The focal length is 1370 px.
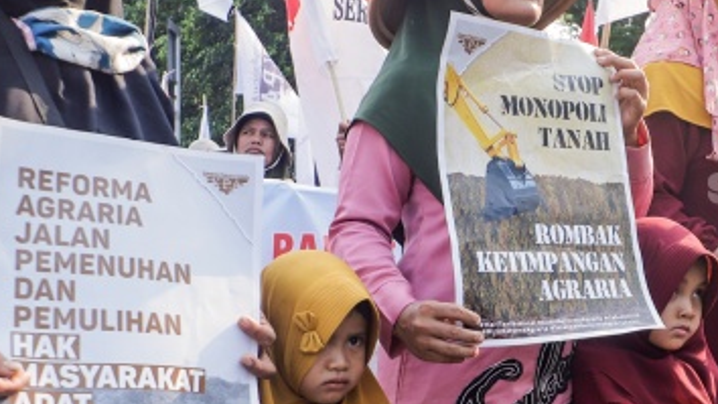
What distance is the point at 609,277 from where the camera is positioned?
269cm

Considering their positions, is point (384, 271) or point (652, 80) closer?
point (384, 271)

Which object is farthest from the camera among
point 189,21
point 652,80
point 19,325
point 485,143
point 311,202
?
point 189,21

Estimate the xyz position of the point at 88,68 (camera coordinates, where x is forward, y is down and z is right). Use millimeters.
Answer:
(2215, -216, -436)

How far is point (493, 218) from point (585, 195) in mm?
247

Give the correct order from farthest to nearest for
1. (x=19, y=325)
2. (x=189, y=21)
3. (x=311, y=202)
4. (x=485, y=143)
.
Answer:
1. (x=189, y=21)
2. (x=311, y=202)
3. (x=485, y=143)
4. (x=19, y=325)

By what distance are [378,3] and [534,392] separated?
0.92 metres

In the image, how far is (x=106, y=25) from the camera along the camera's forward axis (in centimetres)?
224

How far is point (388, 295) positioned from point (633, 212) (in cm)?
56

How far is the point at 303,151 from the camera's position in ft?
28.2

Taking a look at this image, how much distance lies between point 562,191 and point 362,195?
0.40 metres

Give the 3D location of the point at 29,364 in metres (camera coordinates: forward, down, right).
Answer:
(1.92, 0.23, -0.46)

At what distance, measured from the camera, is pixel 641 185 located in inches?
118

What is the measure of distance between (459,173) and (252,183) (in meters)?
0.47

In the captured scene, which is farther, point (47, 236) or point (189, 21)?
point (189, 21)

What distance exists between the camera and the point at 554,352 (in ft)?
9.27

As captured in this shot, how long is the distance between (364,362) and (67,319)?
87 cm

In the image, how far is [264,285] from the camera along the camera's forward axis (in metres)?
2.81

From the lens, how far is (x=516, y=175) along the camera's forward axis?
2.62 metres

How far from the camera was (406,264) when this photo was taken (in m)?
2.80

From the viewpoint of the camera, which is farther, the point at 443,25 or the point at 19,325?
the point at 443,25

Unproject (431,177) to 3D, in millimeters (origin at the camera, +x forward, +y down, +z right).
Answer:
(2674, -47, 140)

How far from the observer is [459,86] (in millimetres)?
2615
